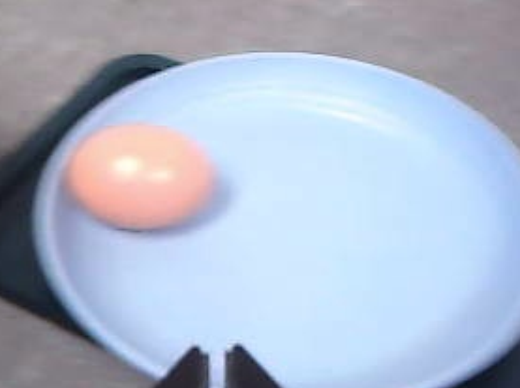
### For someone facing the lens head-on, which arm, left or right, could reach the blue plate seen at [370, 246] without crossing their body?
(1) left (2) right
(1)

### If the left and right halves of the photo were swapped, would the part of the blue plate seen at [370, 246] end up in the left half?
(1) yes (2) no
(1)

